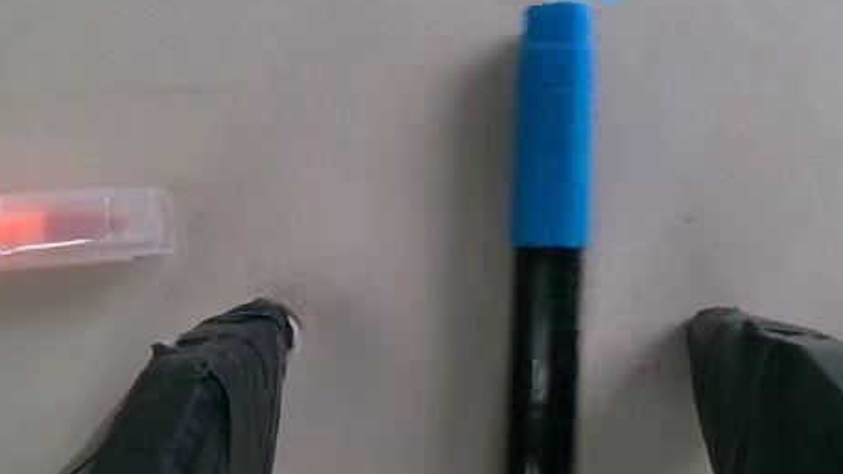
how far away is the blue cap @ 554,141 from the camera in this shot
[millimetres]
97 millimetres

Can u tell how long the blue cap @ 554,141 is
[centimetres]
3.3 centimetres

